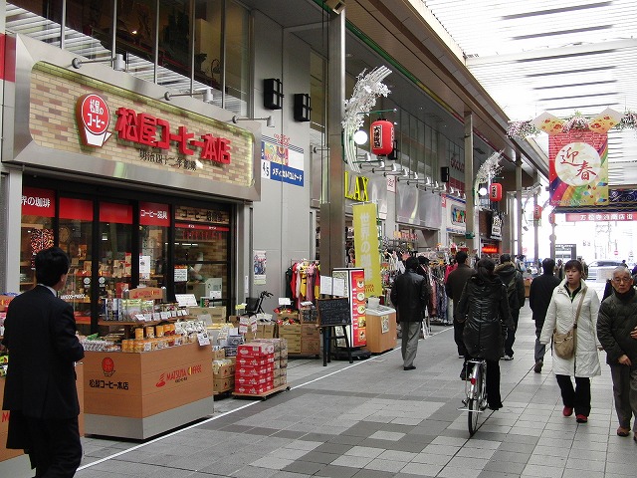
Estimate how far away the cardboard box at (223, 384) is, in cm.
768.8
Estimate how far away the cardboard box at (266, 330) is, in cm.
1049.2
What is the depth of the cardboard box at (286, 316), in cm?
1111.7
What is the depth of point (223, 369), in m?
7.707
